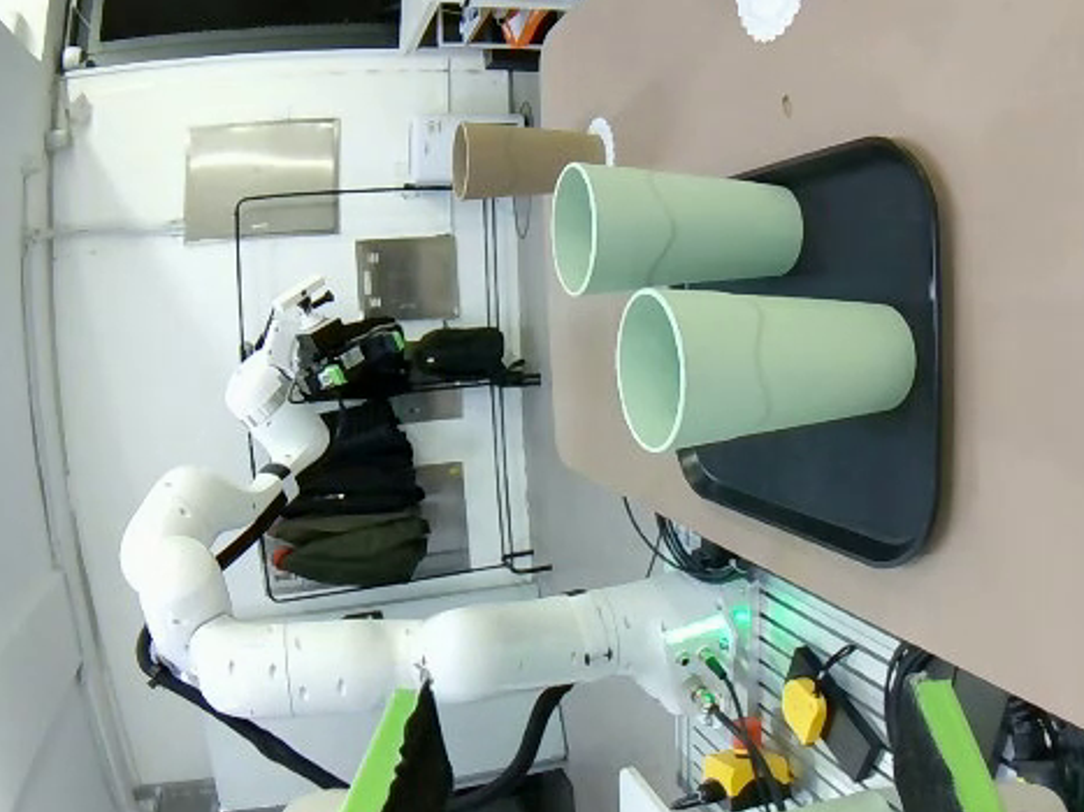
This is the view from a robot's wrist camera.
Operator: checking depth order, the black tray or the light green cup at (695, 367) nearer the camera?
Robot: The light green cup
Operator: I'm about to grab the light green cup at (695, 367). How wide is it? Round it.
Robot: 7cm
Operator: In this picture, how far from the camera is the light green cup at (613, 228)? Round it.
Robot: 49cm
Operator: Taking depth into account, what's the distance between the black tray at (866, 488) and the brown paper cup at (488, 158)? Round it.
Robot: 53cm
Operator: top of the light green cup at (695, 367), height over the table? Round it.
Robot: 16cm
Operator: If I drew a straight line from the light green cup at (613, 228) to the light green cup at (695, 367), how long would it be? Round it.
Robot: 14cm
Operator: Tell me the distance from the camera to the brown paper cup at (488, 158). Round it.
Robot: 81cm
